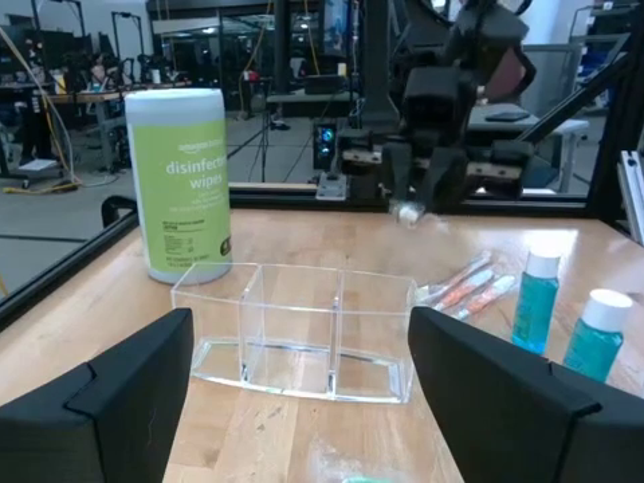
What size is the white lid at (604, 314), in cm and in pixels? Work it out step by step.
True span ≈ 2.5 cm
Edge pixels: (599, 328), (614, 291)
Span in pixels = sqrt((614 - 599)^2 + (328 - 291)^2) = 40 px
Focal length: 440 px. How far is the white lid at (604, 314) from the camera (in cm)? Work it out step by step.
Distance = focal length * true span / span in pixels = 440 * 2.5 / 40 = 27.5 cm
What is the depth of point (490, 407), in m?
0.075
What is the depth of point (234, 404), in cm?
34.0
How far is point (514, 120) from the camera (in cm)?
107.3
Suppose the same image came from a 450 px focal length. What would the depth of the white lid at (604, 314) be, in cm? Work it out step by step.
Distance = focal length * true span / span in pixels = 450 * 2.5 / 40 = 28.1 cm
